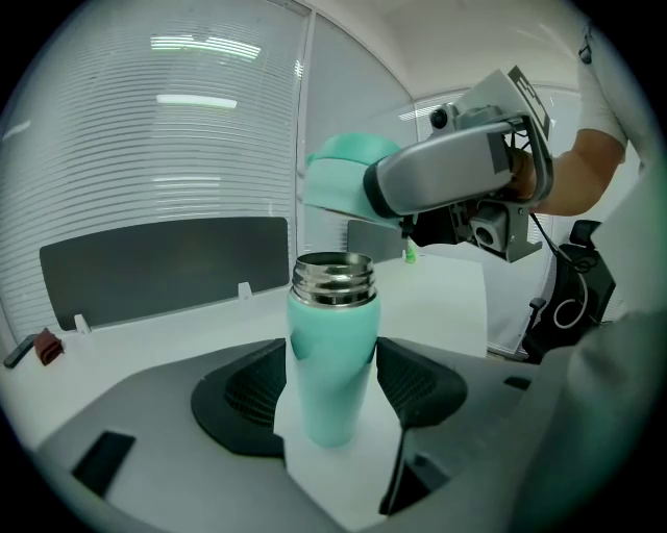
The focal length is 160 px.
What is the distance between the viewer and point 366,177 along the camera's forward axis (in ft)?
0.194

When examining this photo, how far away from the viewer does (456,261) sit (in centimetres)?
105.9

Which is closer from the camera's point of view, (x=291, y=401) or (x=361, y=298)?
(x=361, y=298)

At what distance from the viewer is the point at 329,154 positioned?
0.222 feet

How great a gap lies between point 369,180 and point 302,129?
0.674 meters

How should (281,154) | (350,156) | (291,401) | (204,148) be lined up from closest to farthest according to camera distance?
1. (350,156)
2. (291,401)
3. (204,148)
4. (281,154)

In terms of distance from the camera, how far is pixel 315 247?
0.656 m

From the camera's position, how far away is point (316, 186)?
74 millimetres

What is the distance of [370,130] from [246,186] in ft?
2.608

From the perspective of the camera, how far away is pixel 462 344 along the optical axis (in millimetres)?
259

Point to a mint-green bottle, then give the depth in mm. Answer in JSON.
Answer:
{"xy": [331, 338], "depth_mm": 79}

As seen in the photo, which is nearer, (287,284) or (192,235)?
(192,235)

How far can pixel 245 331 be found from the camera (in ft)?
1.005

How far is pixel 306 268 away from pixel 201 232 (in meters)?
0.422

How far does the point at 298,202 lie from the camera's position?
553 mm

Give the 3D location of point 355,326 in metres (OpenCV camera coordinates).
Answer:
(0.012, 0.033, 0.080)

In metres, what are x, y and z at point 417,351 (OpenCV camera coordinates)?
(0.041, 0.042, 0.065)

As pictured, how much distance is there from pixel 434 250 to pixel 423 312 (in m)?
1.086

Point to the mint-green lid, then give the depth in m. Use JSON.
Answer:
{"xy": [341, 178], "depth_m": 0.066}
